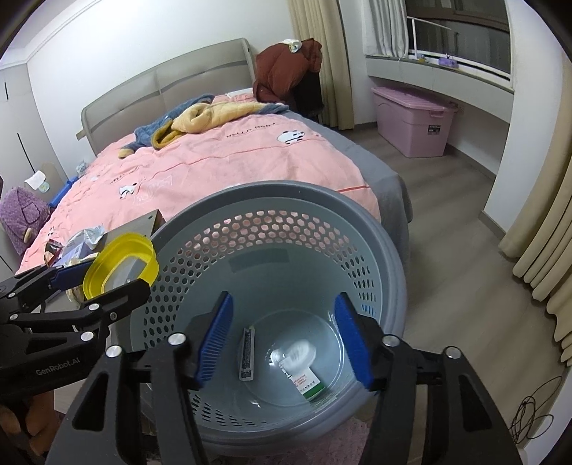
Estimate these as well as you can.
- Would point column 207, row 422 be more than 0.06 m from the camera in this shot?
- Yes
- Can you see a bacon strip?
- No
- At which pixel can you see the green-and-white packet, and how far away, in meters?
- column 307, row 382, 0.289 m
